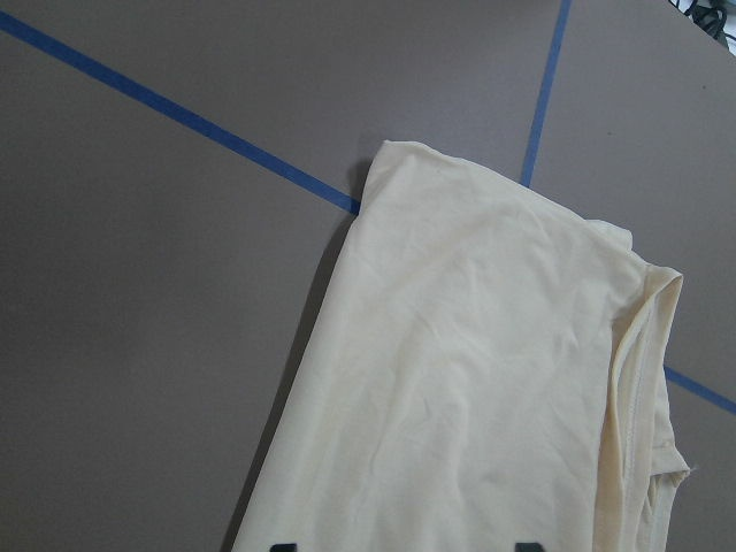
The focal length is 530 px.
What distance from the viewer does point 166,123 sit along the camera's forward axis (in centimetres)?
30.8

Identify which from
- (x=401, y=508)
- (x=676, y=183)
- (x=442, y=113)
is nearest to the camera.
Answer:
(x=401, y=508)

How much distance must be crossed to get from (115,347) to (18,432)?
55 mm

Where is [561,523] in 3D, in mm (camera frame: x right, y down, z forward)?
(126, 159, 347)

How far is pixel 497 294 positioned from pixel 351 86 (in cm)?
17.6

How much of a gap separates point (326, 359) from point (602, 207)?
0.277 metres

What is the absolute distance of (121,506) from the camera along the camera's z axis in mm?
253

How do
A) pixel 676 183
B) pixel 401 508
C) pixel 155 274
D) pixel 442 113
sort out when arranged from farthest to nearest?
pixel 676 183, pixel 442 113, pixel 401 508, pixel 155 274

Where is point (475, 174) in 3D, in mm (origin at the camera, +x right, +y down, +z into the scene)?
(73, -71, 363)

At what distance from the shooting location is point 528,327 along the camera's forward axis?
1.233ft

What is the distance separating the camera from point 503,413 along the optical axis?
35.1 centimetres

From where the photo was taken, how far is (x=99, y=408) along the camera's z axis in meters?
0.259

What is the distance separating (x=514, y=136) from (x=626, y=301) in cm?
15.5

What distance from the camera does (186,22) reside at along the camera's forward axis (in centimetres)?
32.9

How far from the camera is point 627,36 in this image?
0.518m

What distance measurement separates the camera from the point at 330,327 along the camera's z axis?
12.40 inches

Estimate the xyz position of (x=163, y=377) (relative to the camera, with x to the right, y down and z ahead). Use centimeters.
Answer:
(-10.5, 5.1, 27.4)

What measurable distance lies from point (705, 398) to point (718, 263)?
0.429 ft

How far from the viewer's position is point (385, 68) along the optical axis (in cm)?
38.4

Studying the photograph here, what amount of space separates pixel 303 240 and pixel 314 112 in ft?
0.296

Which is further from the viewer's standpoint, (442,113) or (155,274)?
(442,113)

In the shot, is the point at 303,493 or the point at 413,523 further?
the point at 413,523
